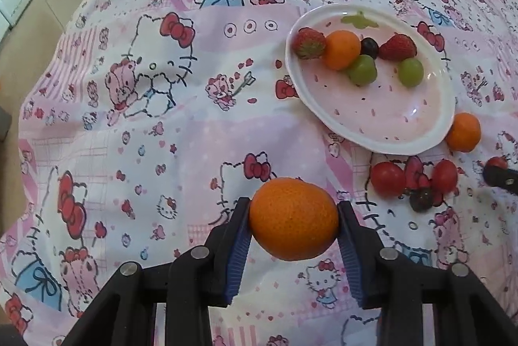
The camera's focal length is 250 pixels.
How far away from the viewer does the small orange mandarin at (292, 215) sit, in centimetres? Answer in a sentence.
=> From the viewpoint of this photo, the small orange mandarin at (292, 215) is 9.5 cm away.
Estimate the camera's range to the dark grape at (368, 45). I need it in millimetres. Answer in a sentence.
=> The camera is separated from the dark grape at (368, 45) by 260 mm.
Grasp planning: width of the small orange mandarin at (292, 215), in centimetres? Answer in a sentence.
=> The small orange mandarin at (292, 215) measures 3.9 cm across.
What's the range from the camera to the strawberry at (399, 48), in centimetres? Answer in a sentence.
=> In camera coordinates, the strawberry at (399, 48) has a depth of 25.5 cm.
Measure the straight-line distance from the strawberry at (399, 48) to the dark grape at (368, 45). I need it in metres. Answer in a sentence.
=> The estimated distance from the dark grape at (368, 45) to the strawberry at (399, 48) is 0.038 m.
